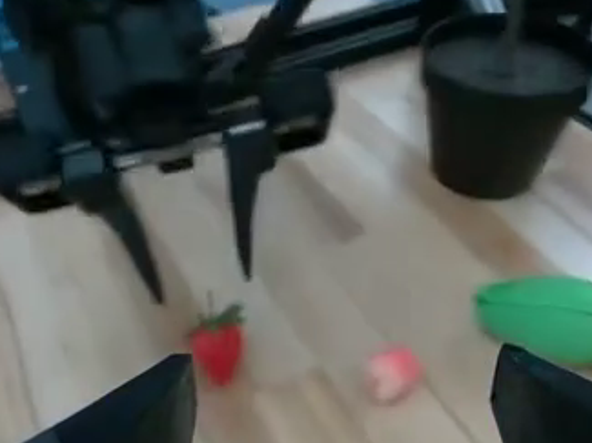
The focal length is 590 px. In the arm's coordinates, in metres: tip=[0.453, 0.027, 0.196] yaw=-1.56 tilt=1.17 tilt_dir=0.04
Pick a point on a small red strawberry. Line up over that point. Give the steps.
Small red strawberry: at (217, 338)
Where the gripper would land: below the image
Error right in the image ≈ -0.063 m
Error up in the image ≈ 0.151 m
Image right, in the arm's axes = (cos(yaw), sin(yaw)) = (cos(-1.56), sin(-1.56)) = (0.011, -1.000)
Image up, in the arm's axes = (-sin(yaw), cos(yaw)) = (1.000, 0.011)
Move = error right × image right + error up × image up = -0.063 × (0.011, -1.000) + 0.151 × (1.000, 0.011) = (0.150, 0.065) m
New position = tip + move = (0.453, 0.027) + (0.150, 0.065) = (0.603, 0.092) m
Distance to move = √(0.150² + 0.065²) = 0.163 m
Lined up before the move (within 0.02 m)? 0.163 ≥ 0.02, so no
